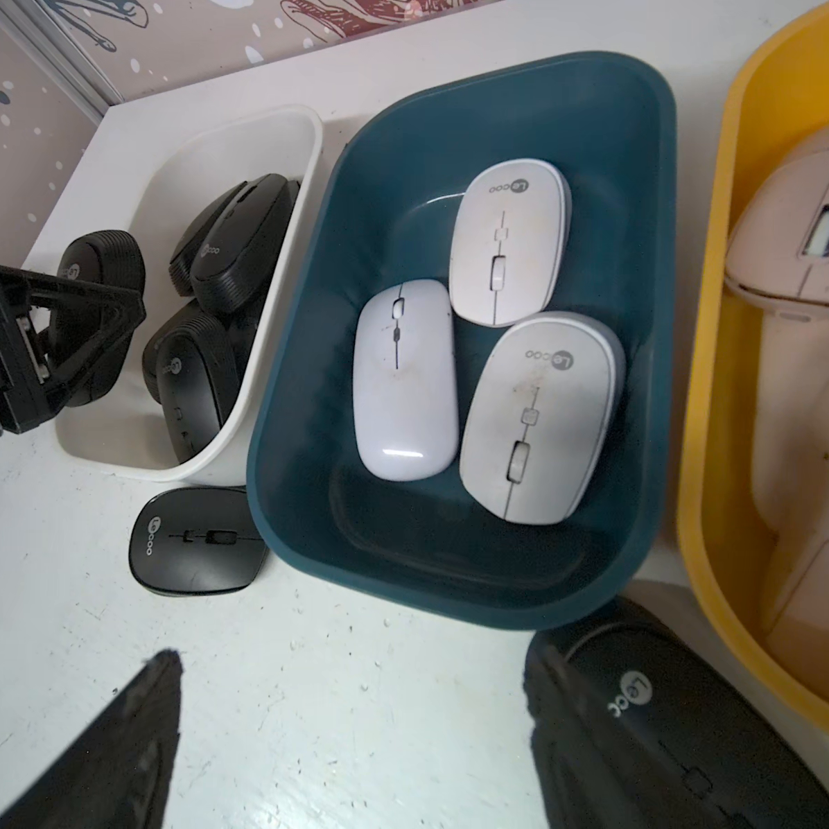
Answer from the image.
[INFO] distance, fingertips to the deep-teal plastic tub at (x=407, y=541): 14.4 centimetres
